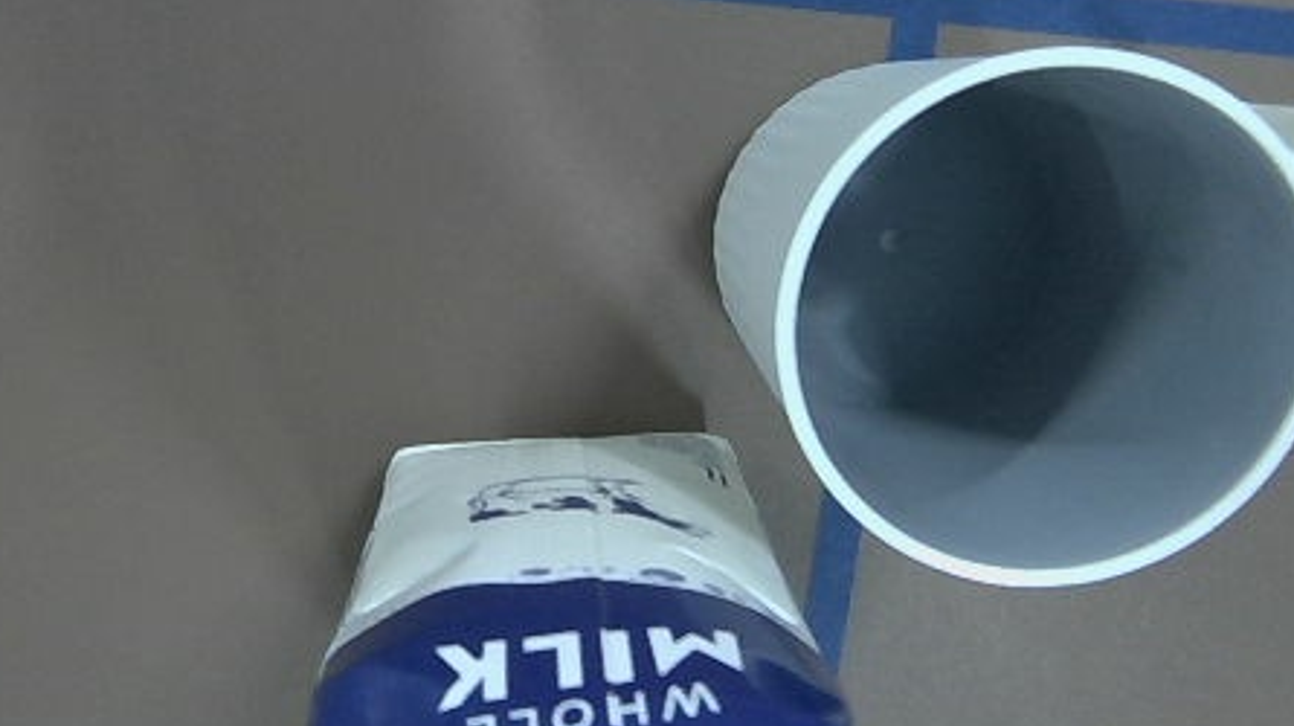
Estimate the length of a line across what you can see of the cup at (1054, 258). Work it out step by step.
Real span ≈ 8.2 cm
Opposite edges: (983, 578), (1101, 48)
Span in the image = sqrt((1101 - 983)^2 + (578 - 48)^2) = 543 px
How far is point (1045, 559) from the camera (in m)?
0.21
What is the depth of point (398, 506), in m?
0.26
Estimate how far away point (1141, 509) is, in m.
0.22
